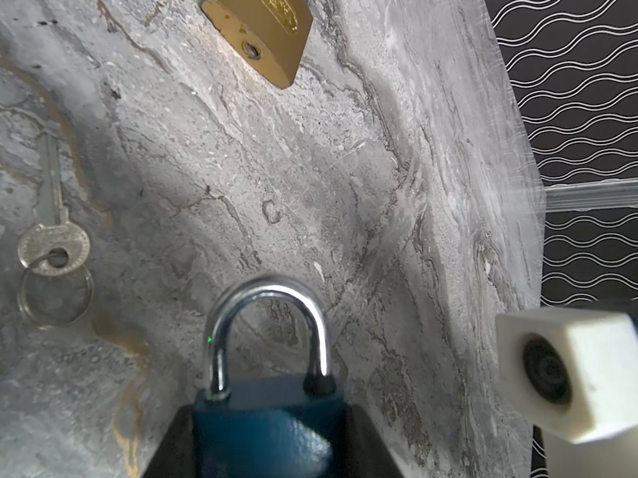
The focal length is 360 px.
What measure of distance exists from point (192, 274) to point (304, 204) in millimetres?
82

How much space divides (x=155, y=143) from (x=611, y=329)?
0.519 feet

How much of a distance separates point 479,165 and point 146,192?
0.43 m

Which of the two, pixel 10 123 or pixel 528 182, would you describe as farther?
pixel 528 182

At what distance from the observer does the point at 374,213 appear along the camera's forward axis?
0.890 ft

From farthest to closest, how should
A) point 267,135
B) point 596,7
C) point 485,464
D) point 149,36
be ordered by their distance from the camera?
point 596,7
point 485,464
point 267,135
point 149,36

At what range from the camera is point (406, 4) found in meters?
0.32

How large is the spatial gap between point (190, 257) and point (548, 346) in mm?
129

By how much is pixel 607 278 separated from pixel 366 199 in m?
0.67

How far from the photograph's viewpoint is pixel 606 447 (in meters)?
0.12

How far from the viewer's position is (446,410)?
0.36 metres

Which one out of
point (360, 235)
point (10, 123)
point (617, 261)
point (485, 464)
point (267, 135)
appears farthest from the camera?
point (617, 261)

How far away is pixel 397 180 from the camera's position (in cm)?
30.3

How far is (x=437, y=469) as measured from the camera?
1.138ft

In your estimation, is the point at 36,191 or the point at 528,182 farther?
the point at 528,182

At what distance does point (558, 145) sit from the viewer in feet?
2.40

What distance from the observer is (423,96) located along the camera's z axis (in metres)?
0.34

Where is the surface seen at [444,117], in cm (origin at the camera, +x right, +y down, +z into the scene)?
(12.5, -11.8, 38.5)

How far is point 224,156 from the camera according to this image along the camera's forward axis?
0.17m

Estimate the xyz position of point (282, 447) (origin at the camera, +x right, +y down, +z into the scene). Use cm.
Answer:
(-0.9, 4.4, 8.3)

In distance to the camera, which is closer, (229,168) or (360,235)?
(229,168)

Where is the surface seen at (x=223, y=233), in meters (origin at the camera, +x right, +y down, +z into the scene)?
(-0.046, -0.003, 0.165)

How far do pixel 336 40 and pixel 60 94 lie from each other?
0.586 ft
